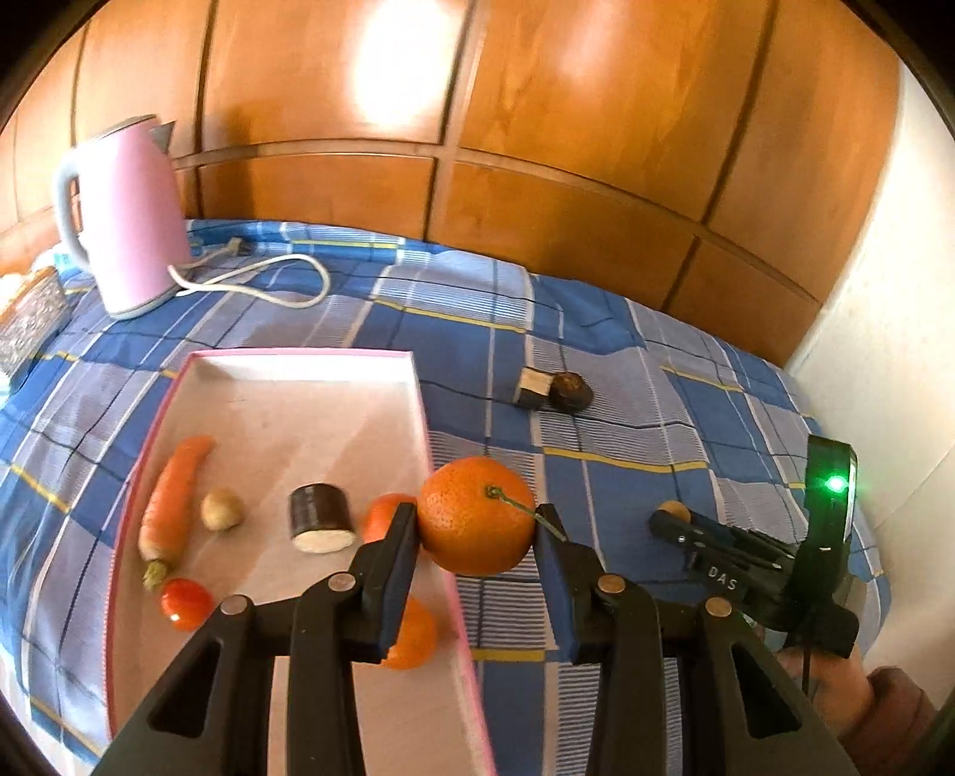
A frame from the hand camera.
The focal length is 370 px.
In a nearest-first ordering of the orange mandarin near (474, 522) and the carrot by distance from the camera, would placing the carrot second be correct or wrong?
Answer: correct
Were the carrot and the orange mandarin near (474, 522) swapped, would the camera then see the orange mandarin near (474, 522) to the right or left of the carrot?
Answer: left
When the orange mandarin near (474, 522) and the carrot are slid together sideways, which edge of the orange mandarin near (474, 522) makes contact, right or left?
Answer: left
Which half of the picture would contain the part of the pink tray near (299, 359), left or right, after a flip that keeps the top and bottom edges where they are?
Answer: right
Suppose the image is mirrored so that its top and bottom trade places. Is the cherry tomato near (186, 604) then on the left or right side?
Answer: left
